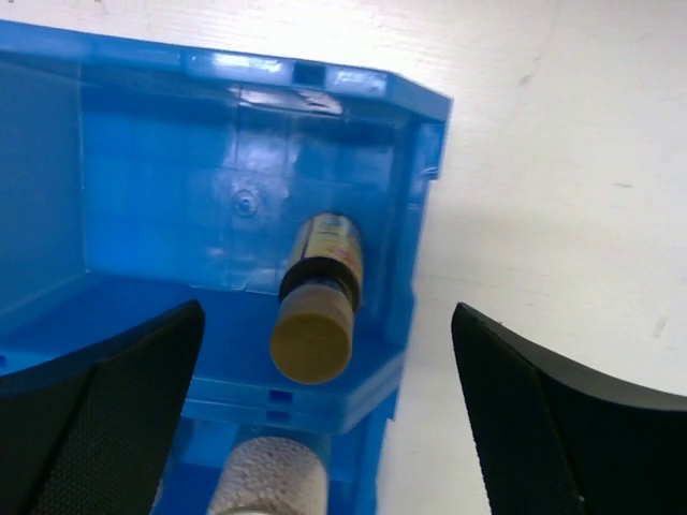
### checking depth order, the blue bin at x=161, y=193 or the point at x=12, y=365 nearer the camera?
The point at x=12, y=365 is nearer.

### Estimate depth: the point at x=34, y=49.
The camera is 156 millimeters from the point at x=34, y=49.

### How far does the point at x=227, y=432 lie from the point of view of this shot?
330 millimeters, roughly.

